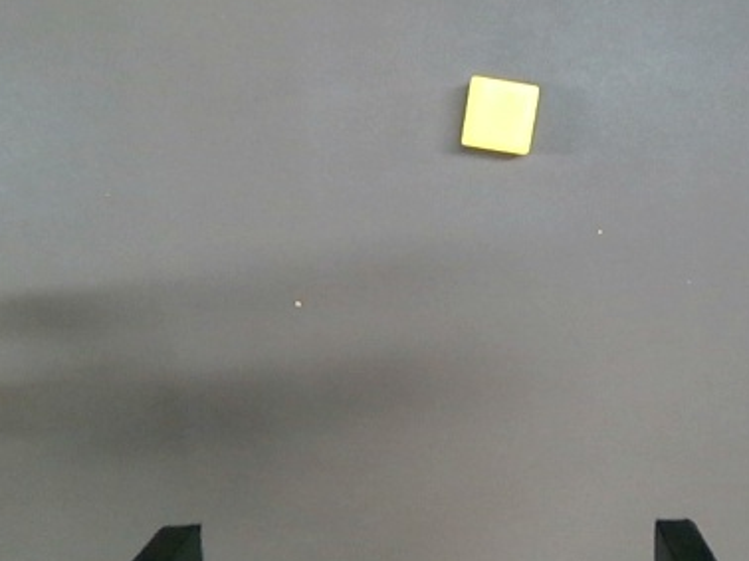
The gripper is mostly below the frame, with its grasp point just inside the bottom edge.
How far should you strafe to line up with the yellow block?
[1] 2.8 cm to the left [2] 2.8 cm to the right
2
How deep is the yellow block relative to the fingertips, in the gripper's pointing direction?
[1] 39.1 cm [2] 75.2 cm
1
vertical distance from gripper axis to the yellow block (end-effector frame)?
[1] 11.1 cm up [2] 11.1 cm down
1
